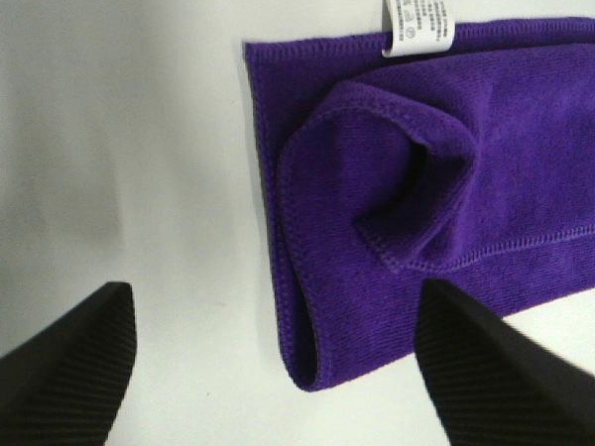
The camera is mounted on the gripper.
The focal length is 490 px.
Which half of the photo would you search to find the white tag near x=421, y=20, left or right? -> right
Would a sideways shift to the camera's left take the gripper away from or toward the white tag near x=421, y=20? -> away from
